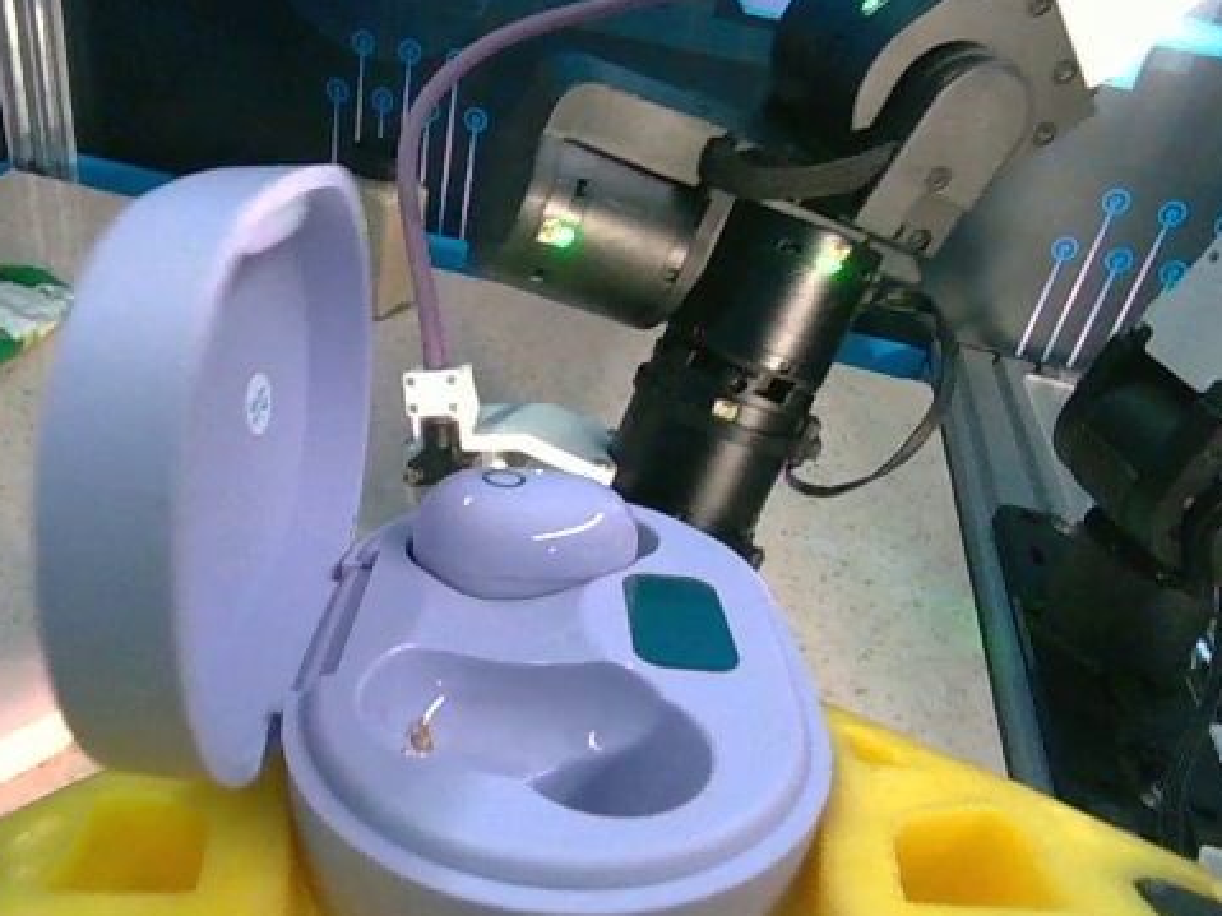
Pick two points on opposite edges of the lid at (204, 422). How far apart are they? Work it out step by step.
Physical size: about 3.9 cm
Opposite edges: (170, 773), (230, 169)
Apparent size = sqrt((230 - 170)^2 + (773 - 169)^2) = 607 px
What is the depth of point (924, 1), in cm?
26.0
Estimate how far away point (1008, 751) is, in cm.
41.9
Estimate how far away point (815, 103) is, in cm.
29.1
